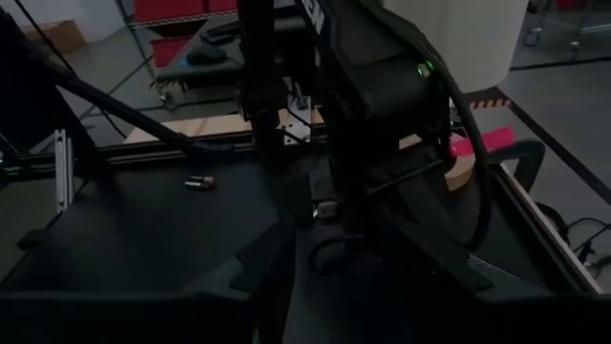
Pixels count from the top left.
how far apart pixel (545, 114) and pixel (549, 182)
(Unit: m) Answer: 0.739
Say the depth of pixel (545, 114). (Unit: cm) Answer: 205.5
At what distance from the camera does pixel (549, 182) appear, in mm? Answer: 1574
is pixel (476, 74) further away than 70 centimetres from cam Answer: No.
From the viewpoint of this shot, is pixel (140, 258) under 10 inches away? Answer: No.
